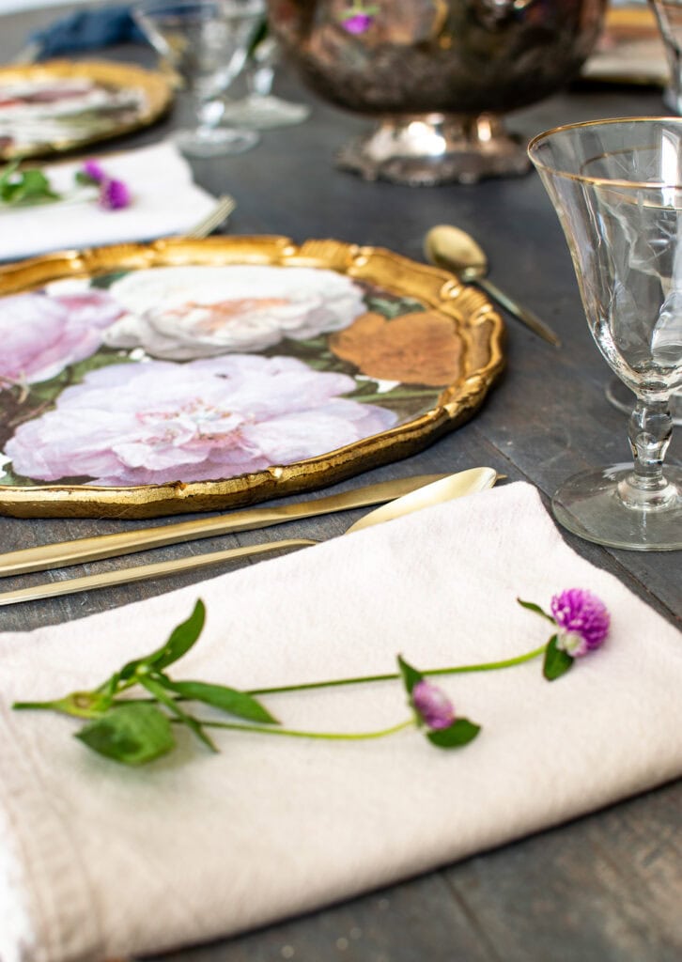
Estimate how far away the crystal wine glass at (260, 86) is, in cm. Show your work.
Edge pixels: (267, 36), (266, 130)
True size parallel to the image plane ≈ 11.7 cm
Apparent size = √((267 - 266)² + (130 - 36)²) = 94 px
Focal length ≈ 1110 px
Depth = focal length · true size / apparent size = 1110 · 11.7 / 94 = 138.2 cm
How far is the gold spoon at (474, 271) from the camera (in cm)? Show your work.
Edge pixels: (423, 244), (555, 334)
True size parallel to the image plane ≈ 11.7 cm
Apparent size = √((555 - 423)² + (334 - 244)²) = 160 px
Depth = focal length · true size / apparent size = 1110 · 11.7 / 160 = 81.2 cm
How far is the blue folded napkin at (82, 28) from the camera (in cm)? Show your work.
Edge pixels: (28, 46), (144, 31)
True size parallel to the image plane ≈ 19.0 cm
Apparent size = √((144 - 28)² + (46 - 31)²) = 117 px
Depth = focal length · true size / apparent size = 1110 · 19.0 / 117 = 180.3 cm
